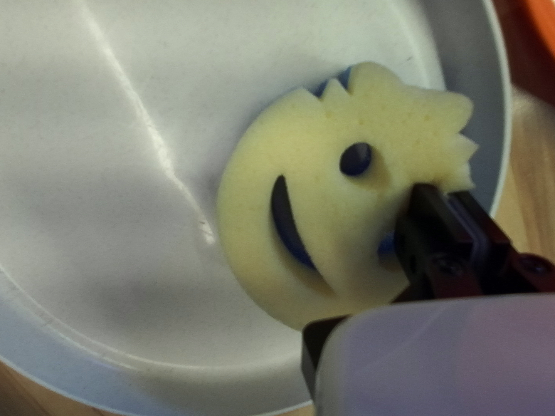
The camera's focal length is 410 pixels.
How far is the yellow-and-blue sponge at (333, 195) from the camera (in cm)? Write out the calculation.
Actual size ≈ 10.2 cm
Edge pixels: (260, 306), (408, 85)
Apparent size = √((408 - 260)² + (306 - 85)²) = 266 px
Depth = focal length · actual size / apparent size = 410 · 10.2 / 266 = 15.7 cm
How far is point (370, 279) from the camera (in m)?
0.161
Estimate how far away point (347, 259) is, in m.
0.159
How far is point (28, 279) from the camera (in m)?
0.201
